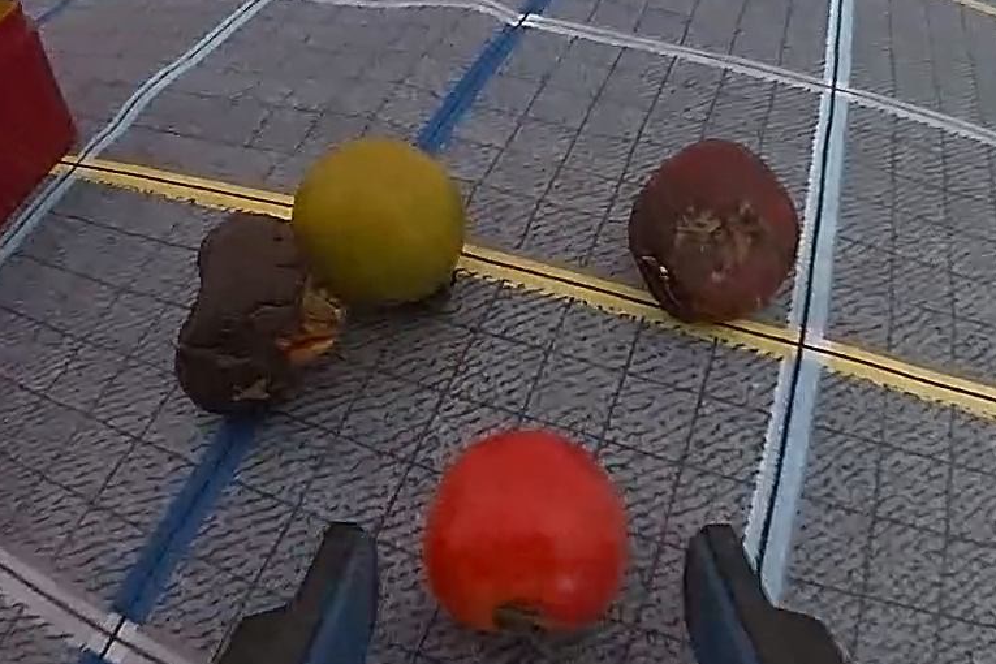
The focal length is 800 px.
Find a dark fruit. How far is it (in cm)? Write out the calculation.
Pixel: (711, 227)
Edge pixels: (661, 166), (764, 303)
Apparent size = √((764 - 661)² + (303 - 166)²) = 171 px
Actual size ≈ 3.6 cm
Distance from the camera = focal length × actual size / apparent size = 800 × 3.6 / 171 = 16.8 cm
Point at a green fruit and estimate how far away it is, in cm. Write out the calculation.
Pixel: (378, 210)
Edge pixels: (378, 138), (378, 305)
Apparent size = 305 - 138 = 167 px
Actual size ≈ 3.4 cm
Distance from the camera = focal length × actual size / apparent size = 800 × 3.4 / 167 = 16.3 cm
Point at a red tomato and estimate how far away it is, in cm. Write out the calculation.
Pixel: (530, 526)
Edge pixels: (426, 529), (625, 529)
Apparent size = 625 - 426 = 199 px
Actual size ≈ 2.9 cm
Distance from the camera = focal length × actual size / apparent size = 800 × 2.9 / 199 = 11.7 cm
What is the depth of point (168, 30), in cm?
25.8
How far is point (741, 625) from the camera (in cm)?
8.8
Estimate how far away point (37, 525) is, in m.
0.14
